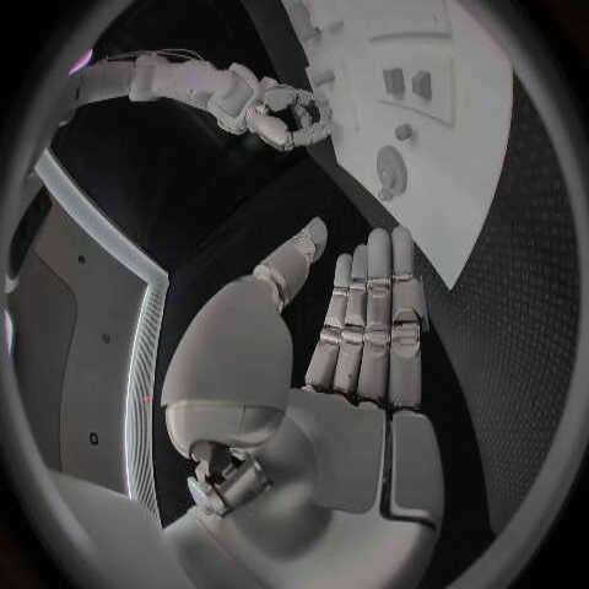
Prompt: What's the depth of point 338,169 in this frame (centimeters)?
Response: Approximately 44.9 centimeters.

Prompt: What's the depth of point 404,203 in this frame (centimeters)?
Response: Approximately 21.4 centimeters.

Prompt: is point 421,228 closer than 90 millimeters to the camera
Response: No.

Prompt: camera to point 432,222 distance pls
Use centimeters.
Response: Approximately 16.7 centimeters.

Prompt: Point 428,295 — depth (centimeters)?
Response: Approximately 24.5 centimeters.

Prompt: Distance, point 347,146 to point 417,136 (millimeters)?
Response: Approximately 221 millimeters.

